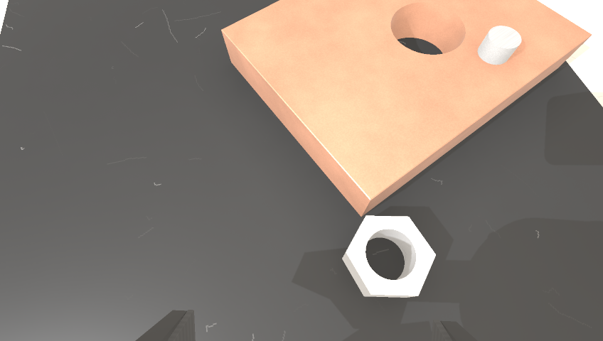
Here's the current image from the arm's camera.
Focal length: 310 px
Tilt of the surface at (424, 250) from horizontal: 0°
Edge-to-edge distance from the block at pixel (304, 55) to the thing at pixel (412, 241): 5 mm
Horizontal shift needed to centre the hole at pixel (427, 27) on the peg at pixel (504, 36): 44 mm
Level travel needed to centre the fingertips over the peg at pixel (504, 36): 192 mm
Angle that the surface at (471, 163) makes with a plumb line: 90°
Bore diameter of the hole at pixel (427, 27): 49 mm
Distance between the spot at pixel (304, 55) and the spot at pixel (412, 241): 129 mm
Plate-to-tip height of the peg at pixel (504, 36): 13 mm
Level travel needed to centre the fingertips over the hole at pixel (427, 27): 194 mm
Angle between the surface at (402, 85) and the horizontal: 0°
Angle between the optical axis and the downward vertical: 25°
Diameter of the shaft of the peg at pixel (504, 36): 19 mm
